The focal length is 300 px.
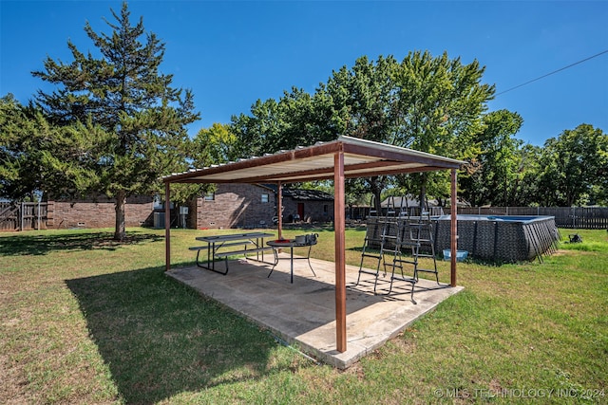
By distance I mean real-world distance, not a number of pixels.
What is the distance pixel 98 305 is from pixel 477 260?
8.21m

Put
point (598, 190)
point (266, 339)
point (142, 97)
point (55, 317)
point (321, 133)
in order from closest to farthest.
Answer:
1. point (266, 339)
2. point (55, 317)
3. point (142, 97)
4. point (321, 133)
5. point (598, 190)

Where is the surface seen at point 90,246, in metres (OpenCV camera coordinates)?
(-7.94, 1.63, 11.09)

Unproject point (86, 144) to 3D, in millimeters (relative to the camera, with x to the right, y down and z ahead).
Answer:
(-7093, -1893, 9742)

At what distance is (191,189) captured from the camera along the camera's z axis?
12766 mm

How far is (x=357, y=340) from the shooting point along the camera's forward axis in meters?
3.20

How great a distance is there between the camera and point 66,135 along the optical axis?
969 cm

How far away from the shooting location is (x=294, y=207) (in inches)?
991

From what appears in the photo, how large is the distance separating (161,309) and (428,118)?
1752cm

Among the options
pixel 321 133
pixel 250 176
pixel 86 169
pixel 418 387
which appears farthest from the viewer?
pixel 321 133

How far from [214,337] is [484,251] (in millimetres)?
7060

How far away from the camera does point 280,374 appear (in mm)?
2707

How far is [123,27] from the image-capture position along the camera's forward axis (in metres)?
12.4

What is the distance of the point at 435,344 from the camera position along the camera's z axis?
321 centimetres

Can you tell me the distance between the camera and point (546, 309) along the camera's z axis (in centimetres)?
417

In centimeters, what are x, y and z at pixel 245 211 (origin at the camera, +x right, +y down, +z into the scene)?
(-413, 60, 2108)

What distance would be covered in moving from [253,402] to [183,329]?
1724 millimetres

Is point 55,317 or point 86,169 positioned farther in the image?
point 86,169

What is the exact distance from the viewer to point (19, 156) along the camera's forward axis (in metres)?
10.0

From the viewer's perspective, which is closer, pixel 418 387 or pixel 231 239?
pixel 418 387

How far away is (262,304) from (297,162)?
7.05 ft

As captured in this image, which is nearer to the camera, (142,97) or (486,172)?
(142,97)

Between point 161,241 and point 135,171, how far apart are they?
11.3ft
